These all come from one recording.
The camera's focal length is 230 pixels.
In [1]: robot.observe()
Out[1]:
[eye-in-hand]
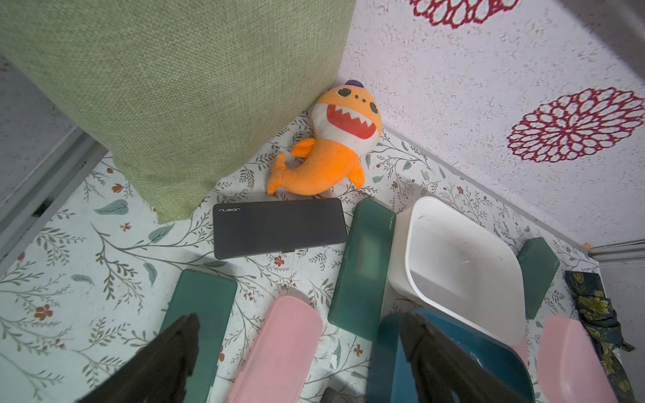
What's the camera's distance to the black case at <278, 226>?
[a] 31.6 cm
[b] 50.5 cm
[a] 31.6 cm

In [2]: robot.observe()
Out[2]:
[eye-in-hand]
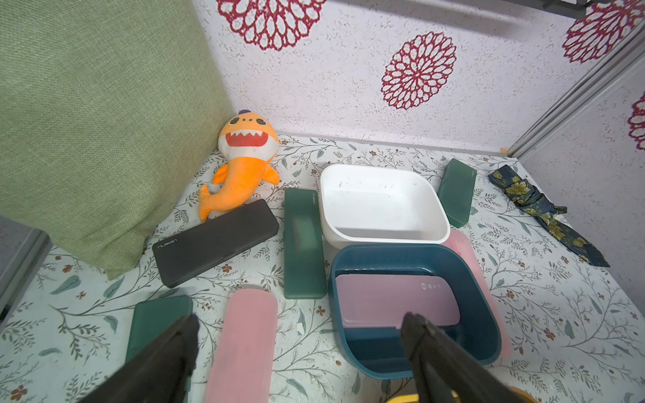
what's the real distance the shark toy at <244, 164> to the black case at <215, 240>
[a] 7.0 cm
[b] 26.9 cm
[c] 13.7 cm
[c] 13.7 cm

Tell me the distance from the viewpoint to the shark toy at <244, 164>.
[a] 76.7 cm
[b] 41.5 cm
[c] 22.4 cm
[b] 41.5 cm

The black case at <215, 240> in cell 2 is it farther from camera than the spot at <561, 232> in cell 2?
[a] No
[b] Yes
[a] No

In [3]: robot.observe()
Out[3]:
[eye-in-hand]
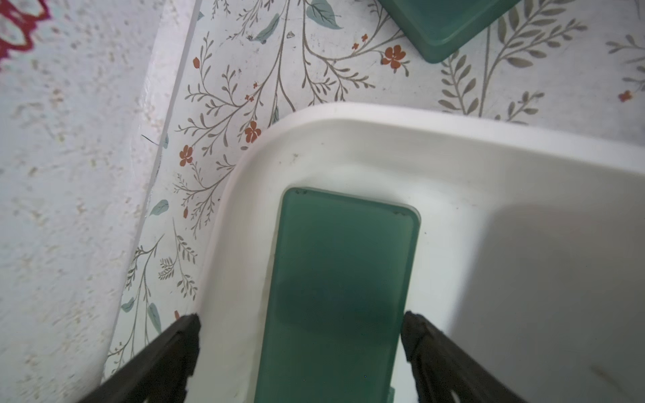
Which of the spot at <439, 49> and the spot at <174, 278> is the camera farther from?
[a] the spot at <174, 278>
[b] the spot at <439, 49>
[a] the spot at <174, 278>

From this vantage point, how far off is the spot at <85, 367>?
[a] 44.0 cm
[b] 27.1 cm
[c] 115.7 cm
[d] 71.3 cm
[b] 27.1 cm

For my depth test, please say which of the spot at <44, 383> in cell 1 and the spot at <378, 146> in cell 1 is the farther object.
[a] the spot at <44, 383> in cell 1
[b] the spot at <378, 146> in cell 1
[b] the spot at <378, 146> in cell 1

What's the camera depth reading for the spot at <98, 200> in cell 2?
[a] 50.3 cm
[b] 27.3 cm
[b] 27.3 cm

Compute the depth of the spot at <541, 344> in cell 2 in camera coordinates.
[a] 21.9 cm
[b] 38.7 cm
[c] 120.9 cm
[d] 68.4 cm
[b] 38.7 cm

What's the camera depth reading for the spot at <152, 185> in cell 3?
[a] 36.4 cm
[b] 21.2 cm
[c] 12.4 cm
[b] 21.2 cm

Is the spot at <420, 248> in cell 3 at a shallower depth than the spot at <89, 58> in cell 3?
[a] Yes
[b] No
[a] Yes

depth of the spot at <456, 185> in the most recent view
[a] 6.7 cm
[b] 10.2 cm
[b] 10.2 cm

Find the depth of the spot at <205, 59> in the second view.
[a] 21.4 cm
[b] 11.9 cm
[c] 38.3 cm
[c] 38.3 cm

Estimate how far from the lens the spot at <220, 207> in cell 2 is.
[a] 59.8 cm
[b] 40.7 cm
[b] 40.7 cm

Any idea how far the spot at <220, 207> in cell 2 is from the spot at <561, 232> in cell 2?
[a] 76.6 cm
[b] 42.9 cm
[a] 76.6 cm

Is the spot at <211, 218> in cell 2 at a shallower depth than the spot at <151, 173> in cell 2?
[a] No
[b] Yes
[a] No

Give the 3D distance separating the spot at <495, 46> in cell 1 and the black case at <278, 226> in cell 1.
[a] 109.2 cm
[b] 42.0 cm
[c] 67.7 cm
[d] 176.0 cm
[b] 42.0 cm

